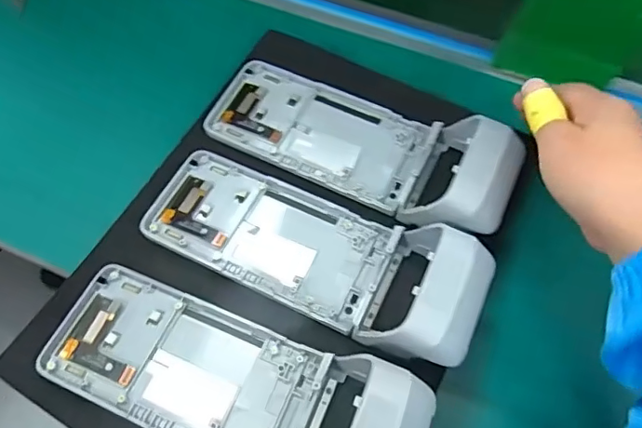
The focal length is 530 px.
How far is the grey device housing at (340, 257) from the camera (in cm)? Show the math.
Edges: (151, 206), (482, 308)
True size ≈ 22.5 cm
Size in the image = √((482 - 151)² + (308 - 206)²) = 346 px
Distance from the camera = focal length · true size / size in the image = 530 · 22.5 / 346 = 34.5 cm
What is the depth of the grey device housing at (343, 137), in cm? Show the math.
Edges: (207, 114), (512, 189)
True size ≈ 23.0 cm
Size in the image = √((512 - 207)² + (189 - 114)²) = 314 px
Distance from the camera = focal length · true size / size in the image = 530 · 23.0 / 314 = 38.8 cm
